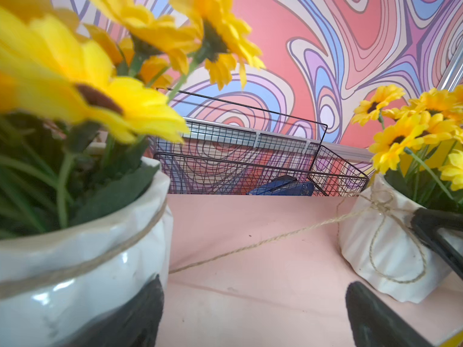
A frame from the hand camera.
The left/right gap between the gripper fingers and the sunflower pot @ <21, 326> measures 0.065 metres left.
